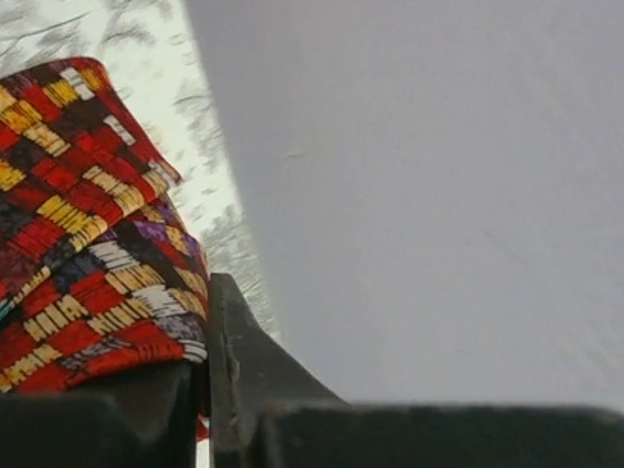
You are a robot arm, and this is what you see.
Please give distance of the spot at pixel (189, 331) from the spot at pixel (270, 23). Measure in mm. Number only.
294

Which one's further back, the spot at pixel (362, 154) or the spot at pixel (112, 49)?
spot at pixel (362, 154)

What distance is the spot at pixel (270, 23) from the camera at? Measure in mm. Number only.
366

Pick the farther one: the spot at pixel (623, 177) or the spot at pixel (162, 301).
spot at pixel (623, 177)

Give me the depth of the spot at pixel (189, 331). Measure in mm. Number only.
104

